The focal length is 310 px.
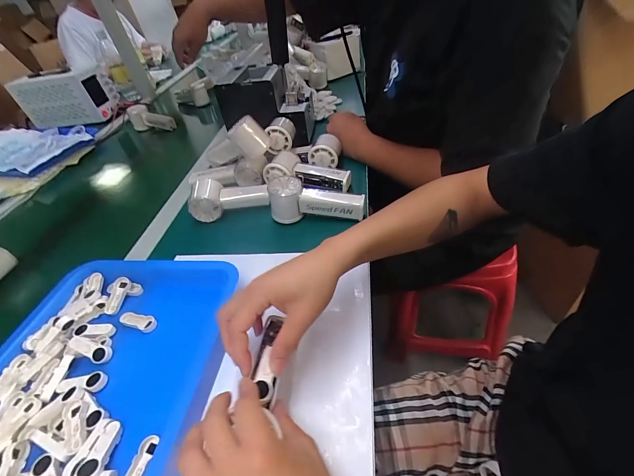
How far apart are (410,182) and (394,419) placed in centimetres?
39.5

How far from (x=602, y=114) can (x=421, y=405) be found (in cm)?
35.9

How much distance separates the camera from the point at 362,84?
1.04 meters

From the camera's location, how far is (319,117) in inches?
31.01

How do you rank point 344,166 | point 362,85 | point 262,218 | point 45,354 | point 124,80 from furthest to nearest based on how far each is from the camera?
1. point 124,80
2. point 362,85
3. point 344,166
4. point 262,218
5. point 45,354

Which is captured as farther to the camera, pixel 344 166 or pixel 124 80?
pixel 124 80

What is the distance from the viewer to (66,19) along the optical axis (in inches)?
58.66

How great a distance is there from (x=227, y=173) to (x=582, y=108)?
823 millimetres

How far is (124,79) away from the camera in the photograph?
1.15 meters

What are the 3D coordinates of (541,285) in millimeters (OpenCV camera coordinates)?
(671, 142, 914)

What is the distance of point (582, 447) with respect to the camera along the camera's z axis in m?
0.32

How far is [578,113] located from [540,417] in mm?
718

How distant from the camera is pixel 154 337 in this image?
15.40 inches

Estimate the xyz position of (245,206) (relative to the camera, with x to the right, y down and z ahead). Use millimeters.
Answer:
(-124, -54, 528)

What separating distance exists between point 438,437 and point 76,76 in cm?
126.6

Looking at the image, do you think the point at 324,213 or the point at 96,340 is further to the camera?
the point at 324,213

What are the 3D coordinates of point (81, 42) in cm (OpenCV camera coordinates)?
(-111.3, -92.3, 144.4)

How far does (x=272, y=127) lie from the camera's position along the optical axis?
558mm

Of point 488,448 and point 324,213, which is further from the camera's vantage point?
point 324,213

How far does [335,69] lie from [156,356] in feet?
3.07

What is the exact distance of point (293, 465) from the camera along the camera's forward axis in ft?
0.65

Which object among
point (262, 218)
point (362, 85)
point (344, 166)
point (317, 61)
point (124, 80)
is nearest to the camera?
point (262, 218)

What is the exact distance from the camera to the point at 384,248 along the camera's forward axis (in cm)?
33.5
